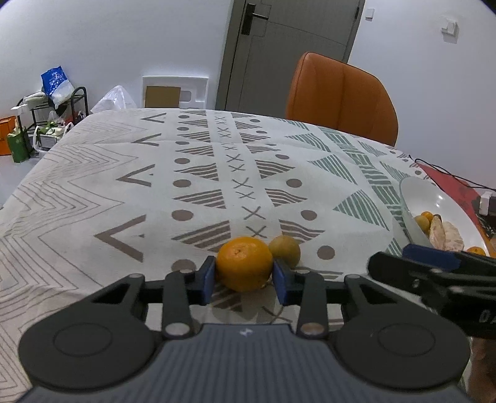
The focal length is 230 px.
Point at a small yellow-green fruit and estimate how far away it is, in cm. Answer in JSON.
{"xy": [285, 250], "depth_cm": 17.1}
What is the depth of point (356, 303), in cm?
7.0
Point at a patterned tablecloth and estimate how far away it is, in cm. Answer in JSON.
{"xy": [124, 186], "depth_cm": 21.1}
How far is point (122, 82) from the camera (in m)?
1.28
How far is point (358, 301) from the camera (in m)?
0.07
